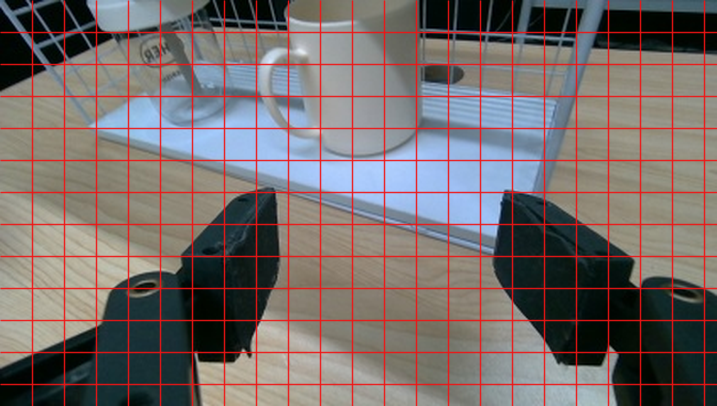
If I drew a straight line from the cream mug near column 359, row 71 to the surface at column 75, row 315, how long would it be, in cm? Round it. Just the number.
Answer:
22
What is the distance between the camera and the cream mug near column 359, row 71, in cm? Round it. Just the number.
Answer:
21
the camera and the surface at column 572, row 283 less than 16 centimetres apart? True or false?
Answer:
True.
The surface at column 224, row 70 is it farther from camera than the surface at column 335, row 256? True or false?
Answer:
True.
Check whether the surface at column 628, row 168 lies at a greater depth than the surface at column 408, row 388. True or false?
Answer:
True.
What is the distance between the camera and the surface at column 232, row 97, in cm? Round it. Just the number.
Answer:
34
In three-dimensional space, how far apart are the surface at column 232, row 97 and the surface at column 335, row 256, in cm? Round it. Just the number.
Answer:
20
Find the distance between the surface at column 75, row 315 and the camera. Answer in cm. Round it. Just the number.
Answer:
22
